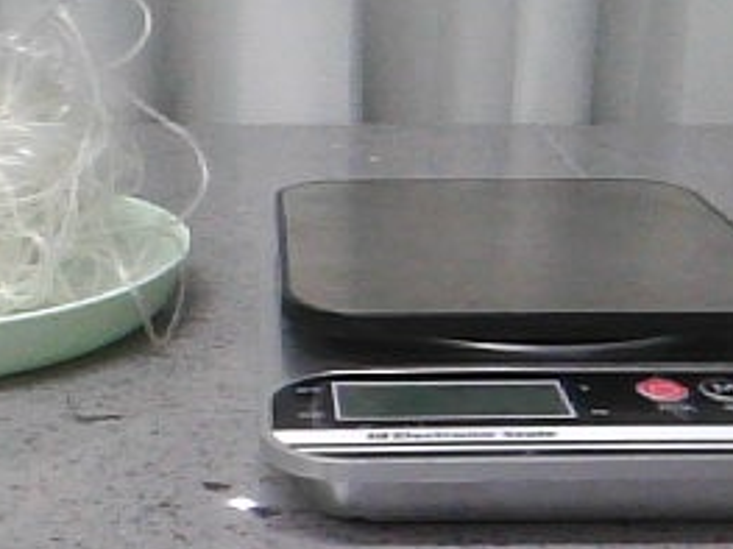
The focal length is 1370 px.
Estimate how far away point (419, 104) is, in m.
0.836
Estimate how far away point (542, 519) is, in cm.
30.0
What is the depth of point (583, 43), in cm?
78.7
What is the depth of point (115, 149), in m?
0.772
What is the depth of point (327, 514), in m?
0.303
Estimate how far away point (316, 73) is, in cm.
75.4
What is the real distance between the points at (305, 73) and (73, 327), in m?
0.413
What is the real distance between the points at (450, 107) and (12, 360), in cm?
51.7
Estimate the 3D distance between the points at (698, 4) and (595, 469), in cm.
61.4
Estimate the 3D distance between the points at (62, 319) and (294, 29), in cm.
42.1
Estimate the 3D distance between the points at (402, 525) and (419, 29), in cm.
59.6
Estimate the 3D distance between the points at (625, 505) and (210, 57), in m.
0.576
